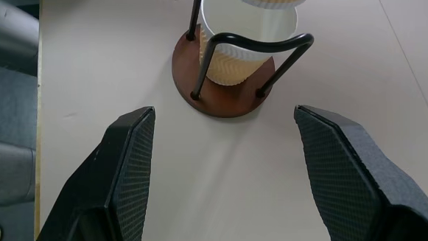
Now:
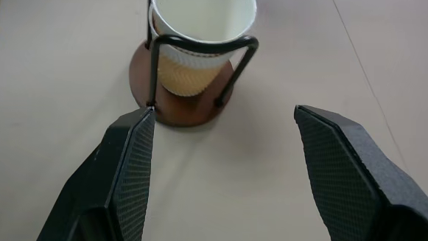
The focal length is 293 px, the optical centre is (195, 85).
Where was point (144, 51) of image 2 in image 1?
[186, 43]
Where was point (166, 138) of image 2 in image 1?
[211, 129]
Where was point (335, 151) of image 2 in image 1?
on the gripper
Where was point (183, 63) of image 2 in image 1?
[235, 60]
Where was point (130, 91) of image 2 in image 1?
[174, 82]
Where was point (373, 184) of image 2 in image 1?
on the gripper
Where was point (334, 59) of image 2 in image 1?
[375, 46]
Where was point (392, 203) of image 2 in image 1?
on the gripper
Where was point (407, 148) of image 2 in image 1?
out of view
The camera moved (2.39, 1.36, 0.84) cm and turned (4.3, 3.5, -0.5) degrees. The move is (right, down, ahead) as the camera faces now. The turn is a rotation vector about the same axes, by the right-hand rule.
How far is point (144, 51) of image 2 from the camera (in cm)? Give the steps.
Match in image 1: (186, 43)
Lens distortion: small
Corrected for the turn = (186, 43) rotated by (-4.3, -3.5, 0.5) degrees = (168, 65)
Parallax in x = 168 - 144 = 24 px
Pixels from centre = 168 - 195 = -27 px
Depth = (focal length · move right - pixels from centre · move ahead) / parallax = (293 · 2.39 - (-27) · 0.84) / 24 = (700.27 - (-22.68)) / 24 = 722.95 / 24 = 30.1 cm
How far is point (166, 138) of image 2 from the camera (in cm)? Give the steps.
Match in image 1: (211, 129)
Lens distortion: small
Corrected for the turn = (211, 129) rotated by (-4.3, -3.5, 0.5) degrees = (193, 152)
Parallax in x = 193 - 166 = 27 px
Pixels from centre = 193 - 195 = -2 px
Depth = (focal length · move right - pixels from centre · move ahead) / parallax = (293 · 2.39 - (-2) · 0.84) / 27 = (700.27 - (-1.68)) / 27 = 701.95 / 27 = 26.0 cm
